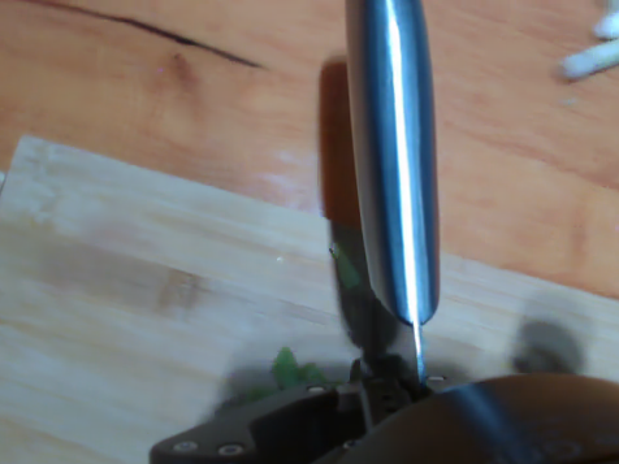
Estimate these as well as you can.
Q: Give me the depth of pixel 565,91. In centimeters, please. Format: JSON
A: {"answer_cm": 26}
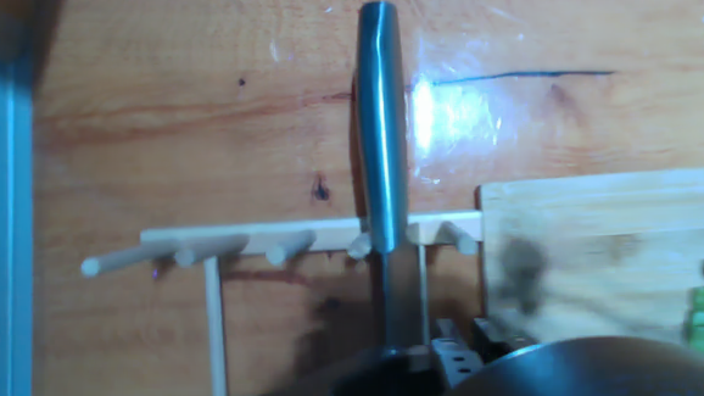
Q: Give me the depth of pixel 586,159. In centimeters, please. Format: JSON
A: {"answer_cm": 34}
